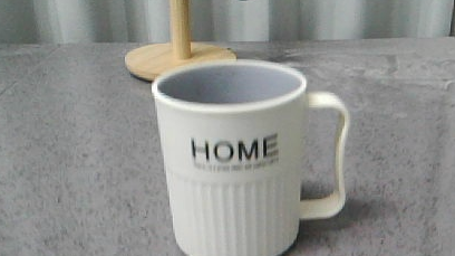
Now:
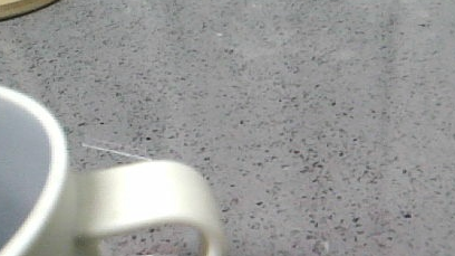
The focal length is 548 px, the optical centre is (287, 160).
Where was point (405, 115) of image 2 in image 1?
[434, 143]
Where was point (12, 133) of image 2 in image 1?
[274, 84]
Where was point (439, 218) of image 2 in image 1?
[446, 182]
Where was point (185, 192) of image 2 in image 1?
[338, 104]
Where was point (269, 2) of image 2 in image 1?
[355, 87]
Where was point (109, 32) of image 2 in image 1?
hidden
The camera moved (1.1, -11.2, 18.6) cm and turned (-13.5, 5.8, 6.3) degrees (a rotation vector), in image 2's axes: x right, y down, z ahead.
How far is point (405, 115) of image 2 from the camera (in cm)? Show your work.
Match in image 1: (434, 143)
Lens distortion: small
With the camera's turn undone = (434, 143) rotated by (13.5, -5.8, -6.3) degrees = (370, -1)
Parallax in y = -1 - 115 = -116 px
Pixels from centre = -1 - 160 = -161 px
Depth = (focal length * move down - pixels from centre * move ahead) / parallax = (548 * (-11.2) - (-161) * 18.6) / (-116) = (-6137.6 - (-2994.6)) / (-116) = -3143 / (-116) = 27.1 cm
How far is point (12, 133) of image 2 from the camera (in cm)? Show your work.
Match in image 1: (274, 84)
Lens distortion: small
With the camera's turn undone = (274, 84) rotated by (13.5, -5.8, -6.3) degrees = (199, -51)
Parallax in x = 199 - 12 = 187 px
Pixels from centre = 199 - 287 = -88 px
Depth = (focal length * move right - pixels from centre * move ahead) / parallax = (548 * 1.1 - (-88) * 18.6) / 187 = (602.8 - (-1636.8)) / 187 = 2239.6 / 187 = 12.0 cm
